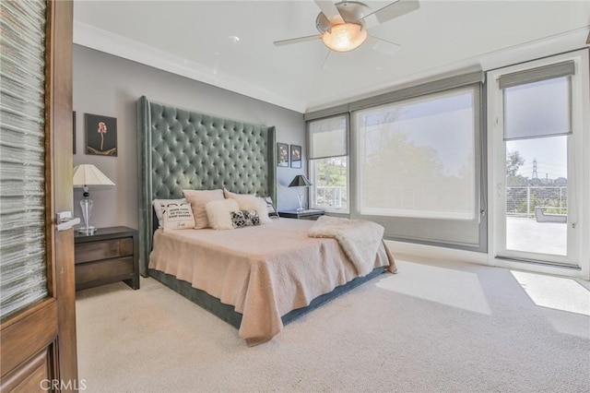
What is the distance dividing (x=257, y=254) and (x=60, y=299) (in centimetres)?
129

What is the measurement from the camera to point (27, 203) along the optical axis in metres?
0.63

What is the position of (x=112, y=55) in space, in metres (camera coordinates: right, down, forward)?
(-2.08, -1.60, 3.05)

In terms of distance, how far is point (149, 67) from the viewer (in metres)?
3.36

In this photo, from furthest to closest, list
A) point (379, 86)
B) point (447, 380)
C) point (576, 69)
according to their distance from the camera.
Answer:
point (379, 86) > point (576, 69) > point (447, 380)

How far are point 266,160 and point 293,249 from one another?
2.74m

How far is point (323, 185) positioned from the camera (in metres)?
5.48

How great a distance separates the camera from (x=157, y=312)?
2289 mm

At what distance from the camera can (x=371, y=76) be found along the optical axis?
4.05 m

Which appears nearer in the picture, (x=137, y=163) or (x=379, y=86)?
(x=137, y=163)

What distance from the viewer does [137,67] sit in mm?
3264

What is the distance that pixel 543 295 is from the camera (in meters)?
2.59

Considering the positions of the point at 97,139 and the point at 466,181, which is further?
the point at 466,181

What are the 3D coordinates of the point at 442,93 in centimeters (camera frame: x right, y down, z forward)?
(215, -150, 393)

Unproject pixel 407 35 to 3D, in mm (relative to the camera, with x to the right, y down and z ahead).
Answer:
(1233, -1771, 2957)

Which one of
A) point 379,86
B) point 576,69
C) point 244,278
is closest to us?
point 244,278

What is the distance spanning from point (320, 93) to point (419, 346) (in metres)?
4.20

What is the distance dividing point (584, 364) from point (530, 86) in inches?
126

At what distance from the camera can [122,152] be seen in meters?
3.16

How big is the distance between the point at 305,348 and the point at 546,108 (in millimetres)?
3920

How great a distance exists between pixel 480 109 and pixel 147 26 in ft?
13.7

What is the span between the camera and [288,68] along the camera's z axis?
3.78 metres

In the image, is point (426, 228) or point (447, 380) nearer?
point (447, 380)
